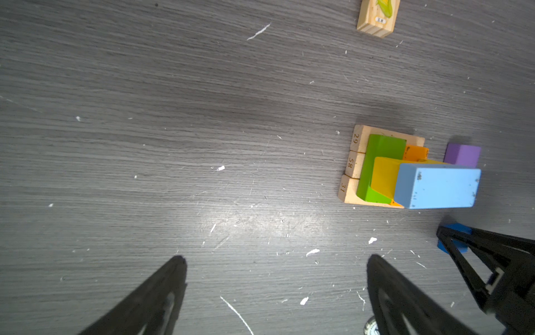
Imagine someone sliding the tan picture block near <376, 17> over to the blue cube near <460, 246>. Right or left, in the image?
Options: right | left
right
Along the camera's depth axis, is the light-blue brick near <437, 188> closer or farther than the blue cube near <460, 246>?
Options: closer | farther
closer
Toward which side edge of the image should the light-blue brick near <437, 188> be moved to line up with the gripper?
Options: right | left
left
Picture-wise, is the blue cube near <460, 246> up or down from the tan picture block near <376, 17>?
Options: down | up
down
Which way in the image should the gripper move, vertically, to back off from the light-blue brick near <437, 188>? Reply with up or down.
Options: down | up
down
